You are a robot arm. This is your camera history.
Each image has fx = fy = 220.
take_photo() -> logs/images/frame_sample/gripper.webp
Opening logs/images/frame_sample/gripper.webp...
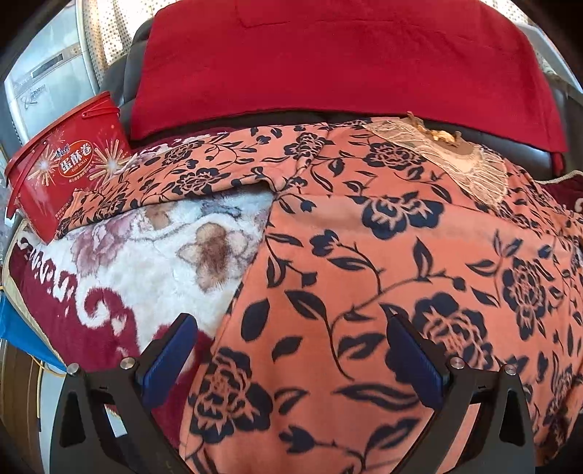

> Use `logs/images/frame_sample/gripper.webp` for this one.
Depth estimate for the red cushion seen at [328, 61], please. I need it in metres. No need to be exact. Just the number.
0.33
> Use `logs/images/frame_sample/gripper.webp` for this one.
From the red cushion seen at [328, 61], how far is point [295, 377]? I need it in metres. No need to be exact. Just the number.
0.50
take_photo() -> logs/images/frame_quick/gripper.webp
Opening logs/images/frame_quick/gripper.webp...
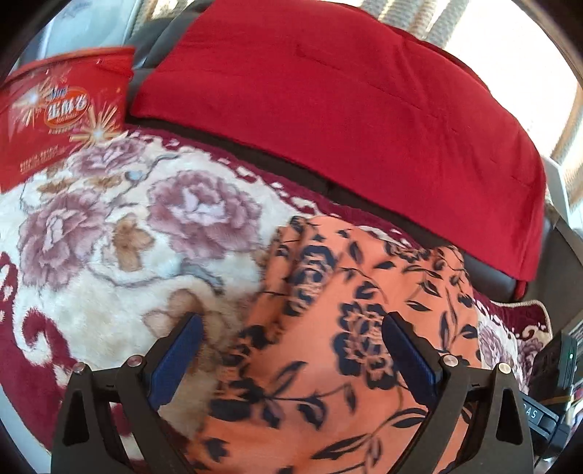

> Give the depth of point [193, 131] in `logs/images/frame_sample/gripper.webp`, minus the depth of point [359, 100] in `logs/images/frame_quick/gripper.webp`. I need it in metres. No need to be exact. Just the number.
0.07
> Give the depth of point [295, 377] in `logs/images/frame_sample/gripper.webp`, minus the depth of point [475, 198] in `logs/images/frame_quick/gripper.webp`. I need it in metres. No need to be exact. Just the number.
-0.26
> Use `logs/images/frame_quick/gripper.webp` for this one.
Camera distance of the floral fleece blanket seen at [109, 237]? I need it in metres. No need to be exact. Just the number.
0.16
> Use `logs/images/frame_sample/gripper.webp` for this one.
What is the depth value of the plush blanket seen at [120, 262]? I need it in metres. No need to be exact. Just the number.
0.18
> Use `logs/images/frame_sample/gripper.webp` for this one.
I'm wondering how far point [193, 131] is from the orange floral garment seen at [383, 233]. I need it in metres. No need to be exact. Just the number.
0.48
